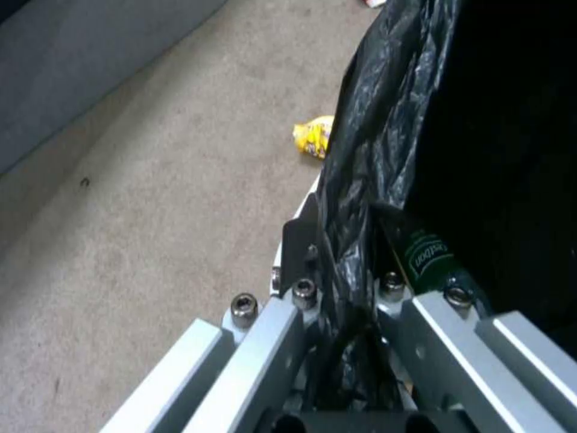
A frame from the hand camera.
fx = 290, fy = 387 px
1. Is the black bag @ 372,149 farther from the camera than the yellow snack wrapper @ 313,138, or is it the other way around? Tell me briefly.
The more distant is the yellow snack wrapper.
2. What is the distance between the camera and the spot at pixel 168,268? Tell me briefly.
Roughly 450mm from the viewpoint.
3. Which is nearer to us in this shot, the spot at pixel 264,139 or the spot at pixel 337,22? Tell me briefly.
The spot at pixel 264,139, I think.
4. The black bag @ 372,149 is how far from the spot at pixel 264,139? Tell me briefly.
427mm or so.
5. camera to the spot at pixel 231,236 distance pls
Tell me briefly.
The spot at pixel 231,236 sits about 459mm away.
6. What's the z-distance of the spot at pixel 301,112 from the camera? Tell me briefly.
537mm, roughly.
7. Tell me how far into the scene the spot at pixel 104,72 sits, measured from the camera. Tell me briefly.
Maybe 575mm.
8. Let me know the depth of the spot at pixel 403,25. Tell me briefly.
It's 114mm away.
